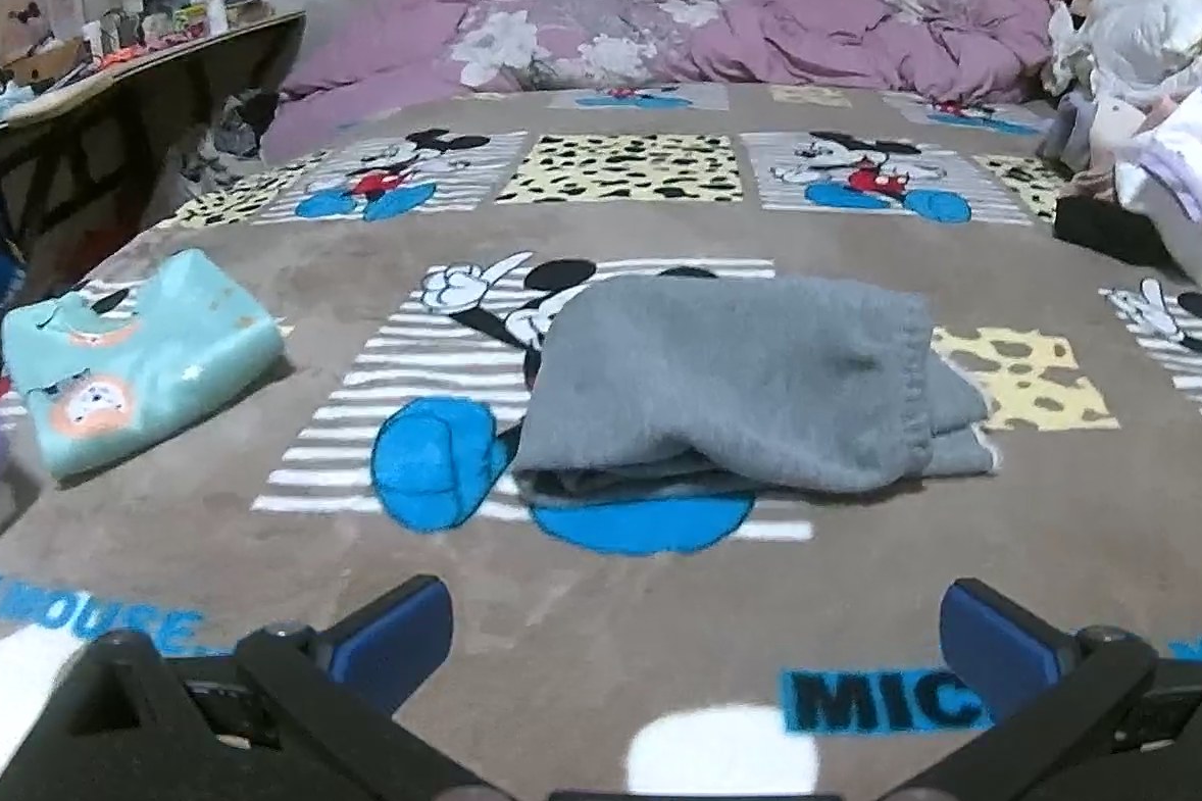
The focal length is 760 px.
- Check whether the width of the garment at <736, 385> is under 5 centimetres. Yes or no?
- No.
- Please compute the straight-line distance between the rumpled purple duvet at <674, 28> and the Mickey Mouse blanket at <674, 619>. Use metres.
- 1.323 metres.
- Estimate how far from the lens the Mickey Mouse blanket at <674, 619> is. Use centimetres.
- 32.3 centimetres.
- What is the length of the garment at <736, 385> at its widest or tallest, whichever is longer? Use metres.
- 0.258 metres.
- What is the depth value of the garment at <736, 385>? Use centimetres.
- 38.9 centimetres.
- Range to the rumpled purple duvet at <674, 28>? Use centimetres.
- 135.3 centimetres.
